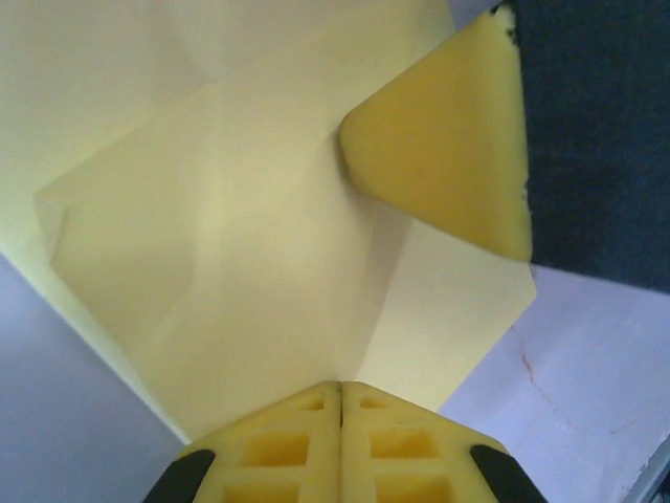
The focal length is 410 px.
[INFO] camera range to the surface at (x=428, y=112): 62 mm
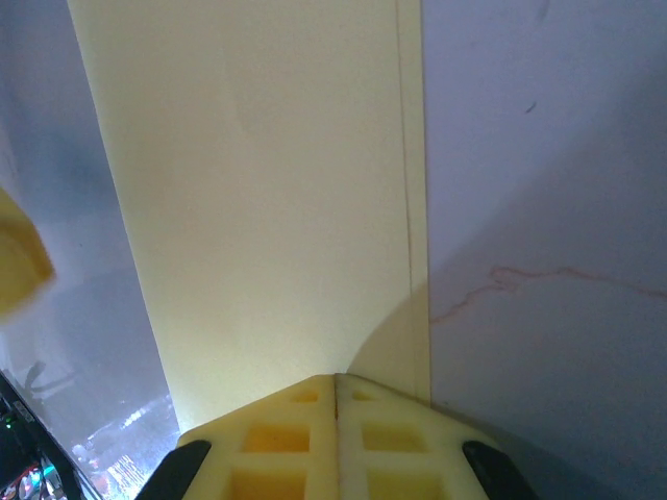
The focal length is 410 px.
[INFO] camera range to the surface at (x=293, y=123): 78 mm
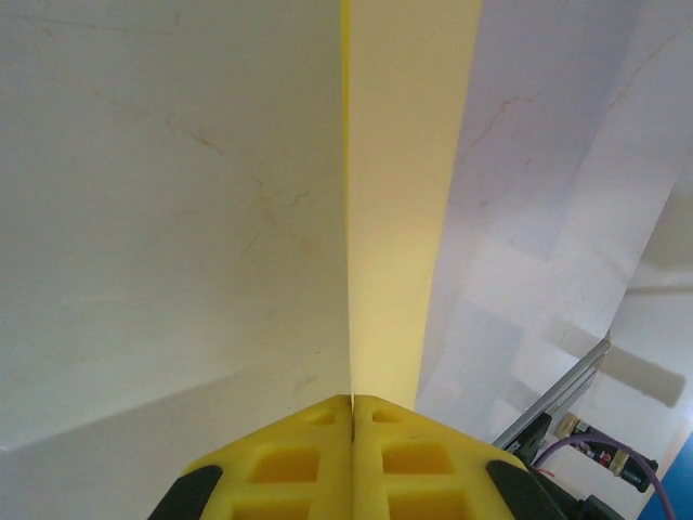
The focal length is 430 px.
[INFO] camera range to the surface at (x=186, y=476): 62 mm
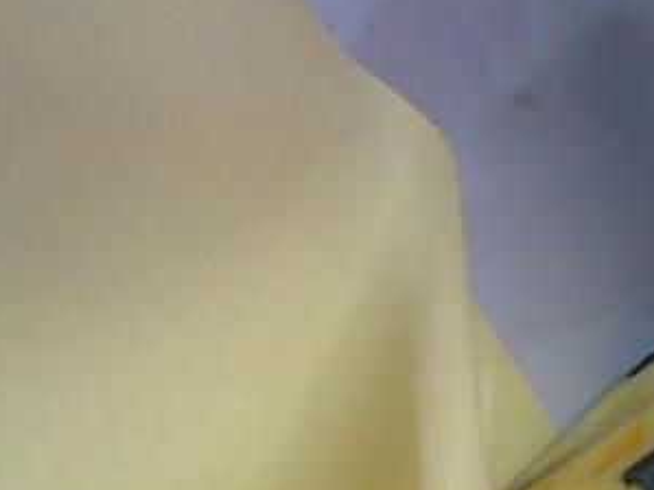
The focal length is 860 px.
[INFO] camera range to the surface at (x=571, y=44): 152 mm
